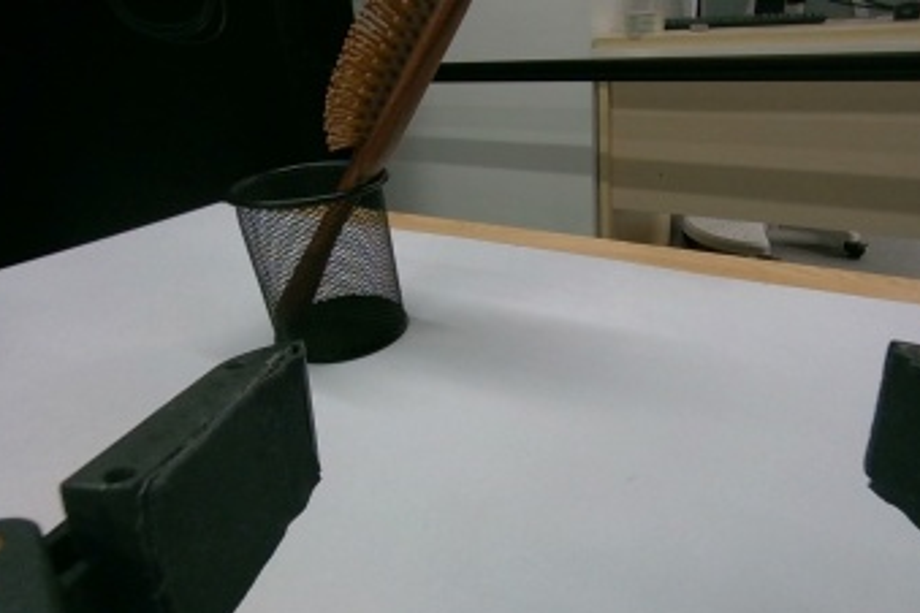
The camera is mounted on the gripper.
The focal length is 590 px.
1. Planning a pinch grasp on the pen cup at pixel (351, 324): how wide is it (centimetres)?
7.5
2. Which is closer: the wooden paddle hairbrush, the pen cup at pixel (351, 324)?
wooden paddle hairbrush
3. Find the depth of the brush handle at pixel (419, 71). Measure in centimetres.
29.0
